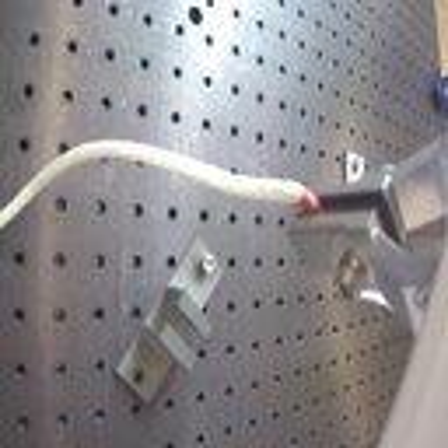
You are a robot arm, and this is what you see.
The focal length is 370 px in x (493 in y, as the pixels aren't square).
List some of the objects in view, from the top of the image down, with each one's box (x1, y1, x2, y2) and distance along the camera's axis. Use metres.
1. metal bracket: [343, 150, 364, 182]; 0.357 m
2. metal bracket: [116, 238, 224, 402]; 0.237 m

